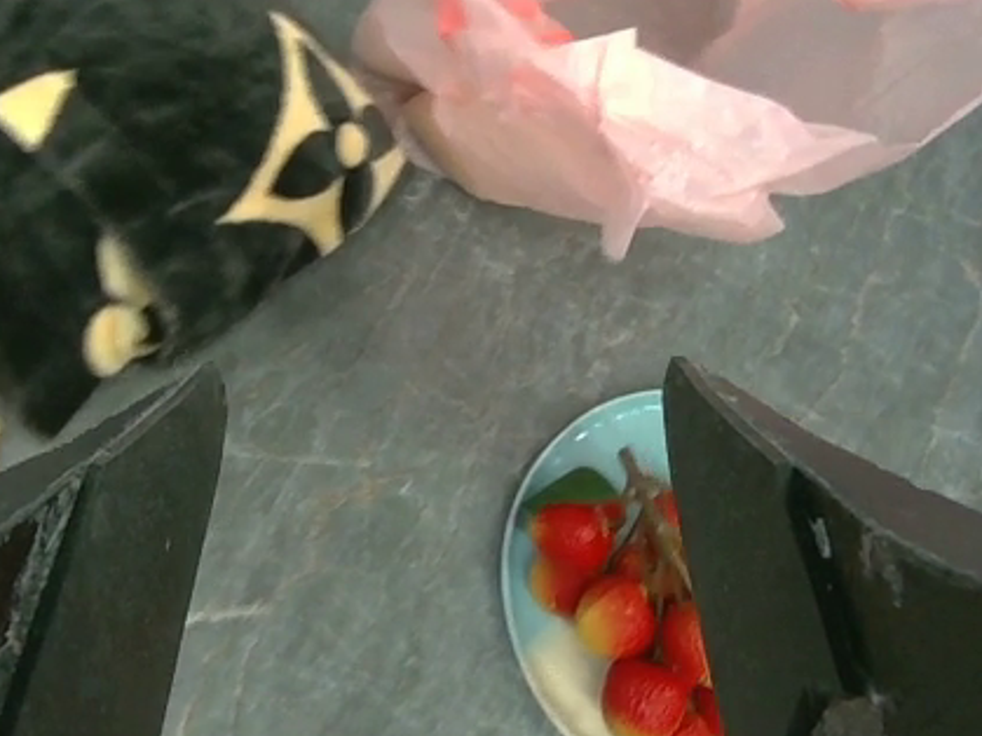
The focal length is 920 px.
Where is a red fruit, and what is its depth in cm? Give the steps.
Pixel: (643, 699)
Opposite edges: (603, 705), (687, 705)
Size in pixels = 687 - 603 = 84 px
Real size ≈ 3.7 cm
Distance from the camera = focal length × real size / size in pixels = 920 × 3.7 / 84 = 40.5 cm
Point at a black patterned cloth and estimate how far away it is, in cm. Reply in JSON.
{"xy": [106, 141], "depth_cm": 47.1}
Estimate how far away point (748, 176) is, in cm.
30.3
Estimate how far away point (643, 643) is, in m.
0.418
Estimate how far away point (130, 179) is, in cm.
46.7
